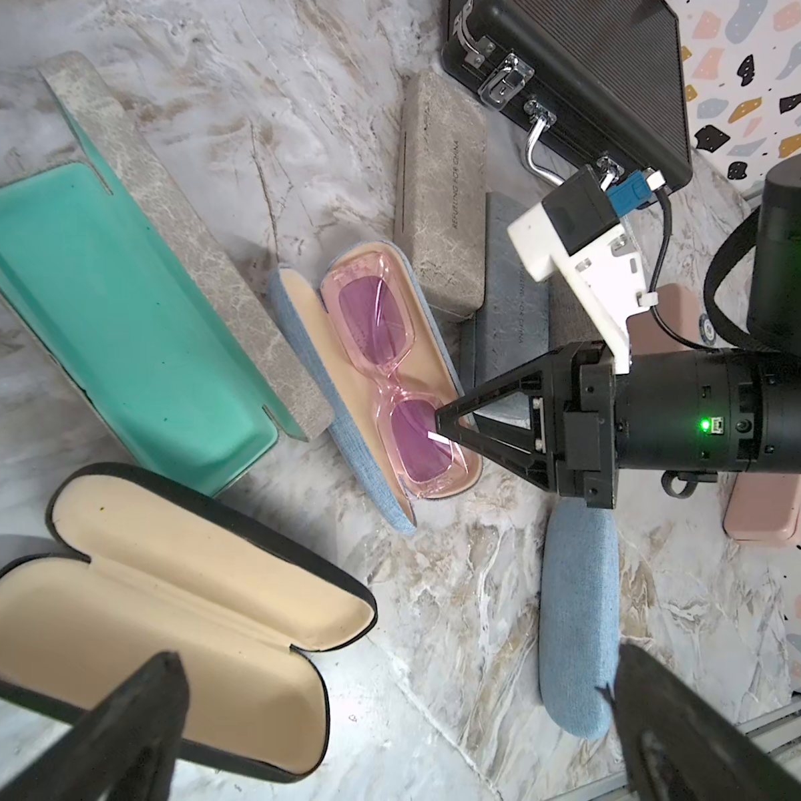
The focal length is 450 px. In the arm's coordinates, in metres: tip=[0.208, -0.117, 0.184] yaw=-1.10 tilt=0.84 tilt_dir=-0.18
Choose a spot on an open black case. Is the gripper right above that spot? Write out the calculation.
Open black case: pixel (167, 609)
Where the gripper would land: (214, 566)
Offset right in the picture ≈ -0.021 m
Offset up in the picture ≈ -0.017 m
Picture right, in the arm's axes = (cos(yaw), sin(yaw)) = (cos(-1.10), sin(-1.10)) = (0.454, -0.891)
Picture up, in the arm's axes = (-sin(yaw), cos(yaw)) = (0.891, 0.454)
Move = offset right × picture right + offset up × picture up = -0.021 × (0.454, -0.891) + (-0.017) × (0.891, 0.454) = (-0.025, 0.011) m
New position = tip + move = (0.208, -0.117) + (-0.025, 0.011) = (0.183, -0.106) m
Length of the move = √((-0.025)² + 0.011²) = 0.027 m
Lined up (within 0.02 m)? 0.027 ≥ 0.02, so no
